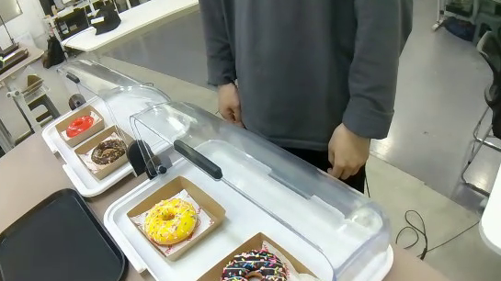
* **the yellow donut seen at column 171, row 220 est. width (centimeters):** 9
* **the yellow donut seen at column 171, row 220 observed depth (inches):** 22
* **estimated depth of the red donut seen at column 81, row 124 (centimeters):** 89
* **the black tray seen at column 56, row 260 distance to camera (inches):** 24
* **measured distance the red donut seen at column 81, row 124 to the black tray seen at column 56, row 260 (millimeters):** 438
